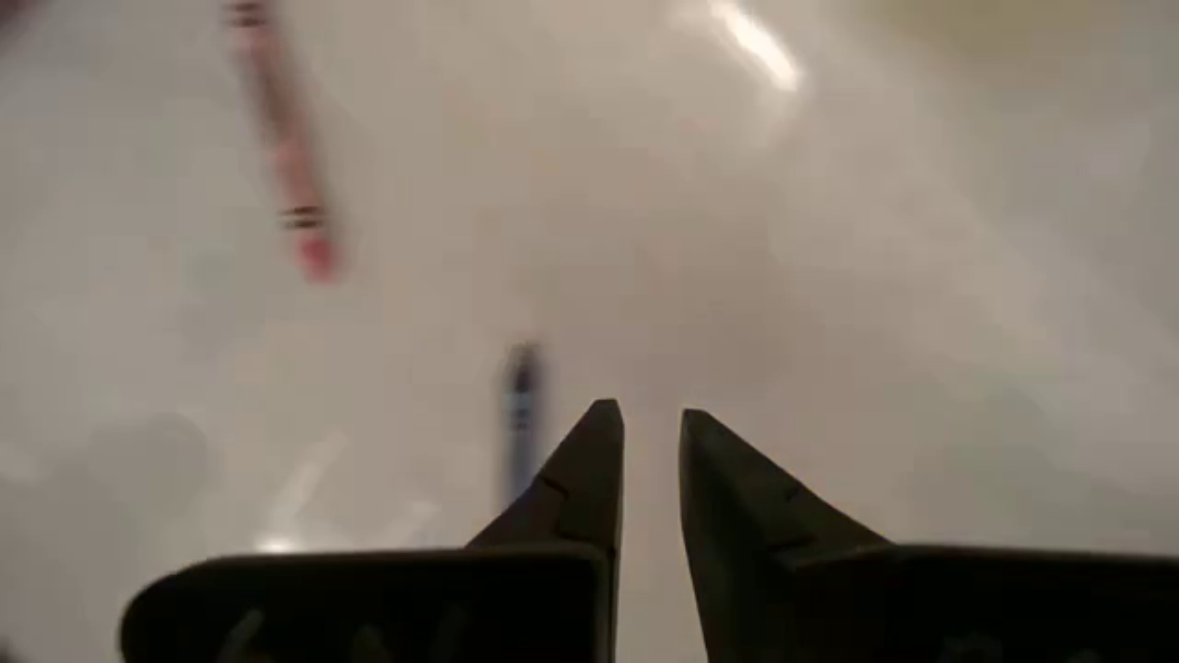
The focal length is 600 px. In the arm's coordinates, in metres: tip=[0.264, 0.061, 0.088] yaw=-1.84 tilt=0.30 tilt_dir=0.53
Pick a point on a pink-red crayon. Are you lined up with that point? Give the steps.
Pink-red crayon: pixel (288, 129)
Spot straight below the gripper: (680, 355)
Gap right in the picture ≈ -0.132 m
Gap up in the picture ≈ 0.072 m
Picture right, in the arm's axes = (cos(yaw), sin(yaw)) = (cos(-1.84), sin(-1.84)) = (-0.266, -0.964)
Picture up, in the arm's axes = (-sin(yaw), cos(yaw)) = (0.964, -0.266)
Move = gap right × picture right + gap up × picture up = -0.132 × (-0.266, -0.964) + 0.072 × (0.964, -0.266) = (0.105, 0.108) m
Goal = tip + move = (0.264, 0.061) + (0.105, 0.108) = (0.369, 0.169) m
Distance to move = √(0.105² + 0.108²) = 0.151 m
Lined up (within 0.02 m)? 0.151 ≥ 0.02, so no
